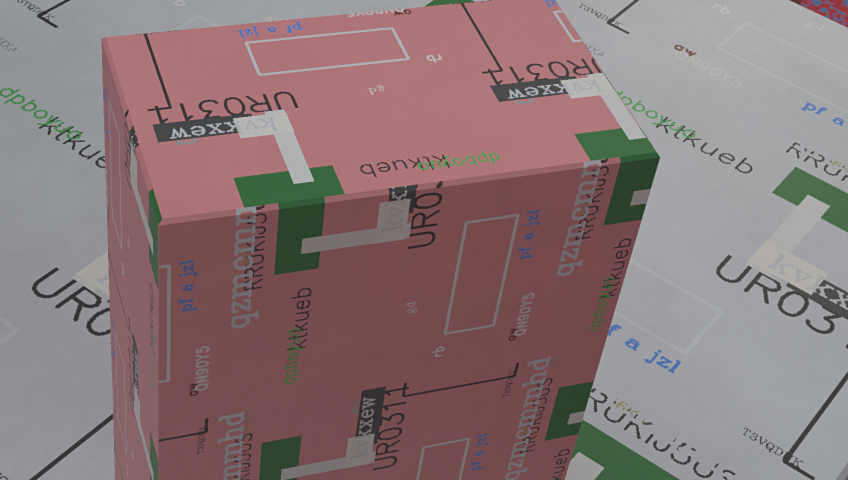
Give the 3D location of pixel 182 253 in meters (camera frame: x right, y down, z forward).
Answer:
(-0.044, 0.002, 0.274)

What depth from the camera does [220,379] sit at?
0.301 m

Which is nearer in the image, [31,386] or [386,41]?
[386,41]

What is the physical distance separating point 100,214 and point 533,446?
218mm

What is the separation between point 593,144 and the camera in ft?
0.976

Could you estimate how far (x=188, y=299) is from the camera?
0.282 metres

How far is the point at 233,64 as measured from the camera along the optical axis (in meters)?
0.302

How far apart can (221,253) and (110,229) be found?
0.067 metres

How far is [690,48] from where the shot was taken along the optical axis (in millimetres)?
630

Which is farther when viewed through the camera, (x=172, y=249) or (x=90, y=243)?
(x=90, y=243)

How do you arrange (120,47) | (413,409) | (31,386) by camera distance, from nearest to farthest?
(120,47)
(413,409)
(31,386)

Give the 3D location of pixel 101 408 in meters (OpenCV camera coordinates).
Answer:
(-0.097, 0.051, 0.453)

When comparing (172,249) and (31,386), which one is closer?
(172,249)

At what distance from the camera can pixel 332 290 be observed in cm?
29.4

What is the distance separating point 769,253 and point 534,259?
0.255m

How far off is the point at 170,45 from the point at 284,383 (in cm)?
7.2

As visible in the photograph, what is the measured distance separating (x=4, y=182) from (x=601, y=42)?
0.250 metres

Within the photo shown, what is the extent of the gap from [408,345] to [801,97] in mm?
349

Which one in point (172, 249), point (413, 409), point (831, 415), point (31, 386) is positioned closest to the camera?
point (172, 249)

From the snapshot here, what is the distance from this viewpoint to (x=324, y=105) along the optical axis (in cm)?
29.6

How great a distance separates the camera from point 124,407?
358mm

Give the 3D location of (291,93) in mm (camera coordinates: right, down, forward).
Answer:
(-26, -29, 298)

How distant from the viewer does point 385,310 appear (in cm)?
30.3
